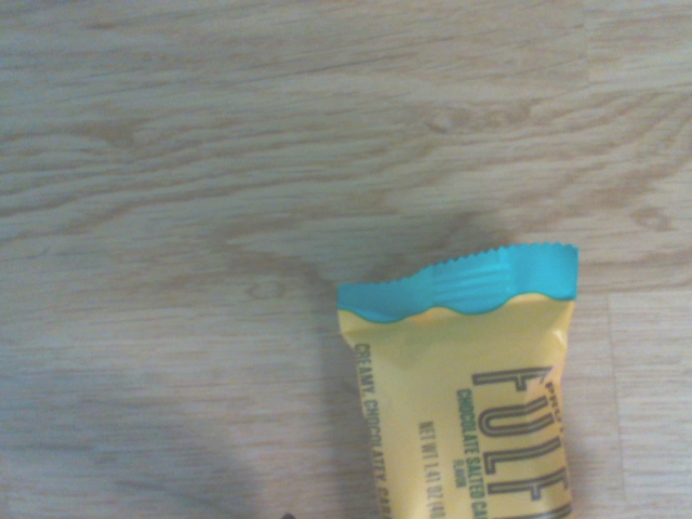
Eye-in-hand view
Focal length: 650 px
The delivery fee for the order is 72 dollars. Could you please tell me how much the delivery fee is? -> 72 dollars
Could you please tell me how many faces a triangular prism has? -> Five faces
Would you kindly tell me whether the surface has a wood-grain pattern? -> Yes, it does.
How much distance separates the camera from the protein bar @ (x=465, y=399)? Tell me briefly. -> About 14.3 cm.
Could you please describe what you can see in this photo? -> A wrapped snack lies on a light wood-grain surface, partly cut off by the bottom edge of the photo. Its wrapper is yellow with a bright blue crimped end and dark printed lettering, including the words "chocolate salted". The rest of the surface in view looks empty.
